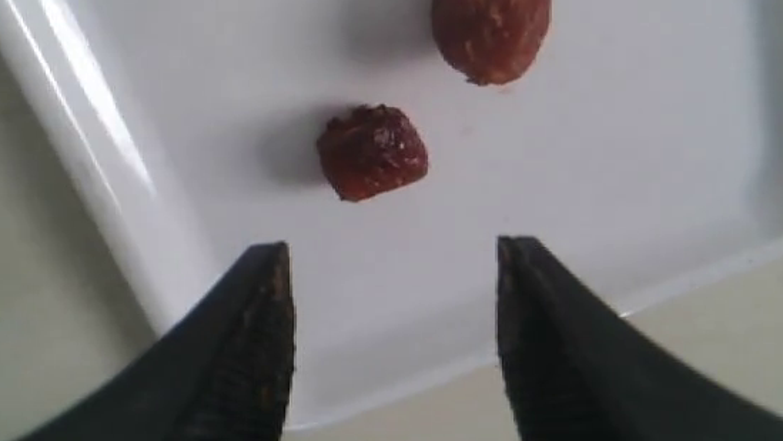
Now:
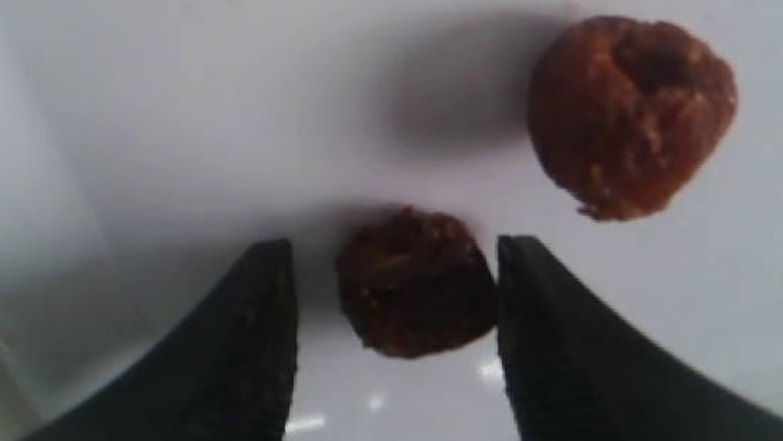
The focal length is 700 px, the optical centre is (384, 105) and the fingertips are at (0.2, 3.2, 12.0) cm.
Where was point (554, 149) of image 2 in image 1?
[447, 43]
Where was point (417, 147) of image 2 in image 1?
[363, 60]
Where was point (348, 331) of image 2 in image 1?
[329, 190]
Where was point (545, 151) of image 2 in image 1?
[443, 47]
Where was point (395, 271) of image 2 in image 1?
[354, 134]
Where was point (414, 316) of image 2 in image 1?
[368, 162]
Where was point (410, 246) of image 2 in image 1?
[363, 121]
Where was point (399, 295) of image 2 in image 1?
[358, 153]
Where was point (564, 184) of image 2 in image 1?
[456, 66]
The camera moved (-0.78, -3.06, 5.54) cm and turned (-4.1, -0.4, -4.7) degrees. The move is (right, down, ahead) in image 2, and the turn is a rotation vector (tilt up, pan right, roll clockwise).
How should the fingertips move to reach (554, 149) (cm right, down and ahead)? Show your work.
Same point in image 1: (447, 43)
Lens distortion: small
With the camera's turn undone = (447, 43) rotated by (4.1, 0.4, 4.7) degrees = (459, -2)
Disparity in y = -2 − 149 = -151 px
Pixels from centre = -2 − 105 = -107 px
Depth = (focal length × move down − pixels from centre × move ahead) ÷ disparity = (700 × (-3.06) − (-107) × 5.54) ÷ (-151) = (-2142 − (-592.78)) ÷ (-151) = -1549.22 ÷ (-151) = 10.3 cm
Right of the camera = (x − centre x) × depth ÷ focal length = (554 − 384) × 10.3 ÷ 700 = 2.5 cm
Down from the camera = (y − centre y) × depth ÷ focal length = (149 − 105) × 10.3 ÷ 700 = 0.6 cm
From the fingertips = (right, down, depth) − fingertips = (2.5, 0.6, 10.3) − (0.2, 3.2, 12.0) = (2.3, -2.6, -1.7) cm
If I closed now, would that point be between the fingertips? no
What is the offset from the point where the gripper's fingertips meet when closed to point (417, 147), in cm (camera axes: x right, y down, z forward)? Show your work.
Same point in image 1: (363, 60)
Lens distortion: small
With the camera's turn undone = (363, 60) rotated by (4.1, 0.4, 4.7) degrees = (374, 8)
Disparity in y = 8 − 147 = -139 px
Pixels from centre = 8 − 105 = -97 px
Depth = (focal length × move down − pixels from centre × move ahead) ÷ disparity = (700 × (-3.06) − (-97) × 5.54) ÷ (-139) = (-2142 − (-537.38)) ÷ (-139) = -1604.62 ÷ (-139) = 11.5 cm
Right of the camera = (x − centre x) × depth ÷ focal length = (417 − 384) × 11.5 ÷ 700 = 0.5 cm
Down from the camera = (y − centre y) × depth ÷ focal length = (147 − 105) × 11.5 ÷ 700 = 0.7 cm
From the fingertips = (right, down, depth) − fingertips = (0.5, 0.7, 11.5) − (0.2, 3.2, 12.0) = (0.3, -2.5, -0.5) cm
If I closed now, would that point be between the fingertips? no
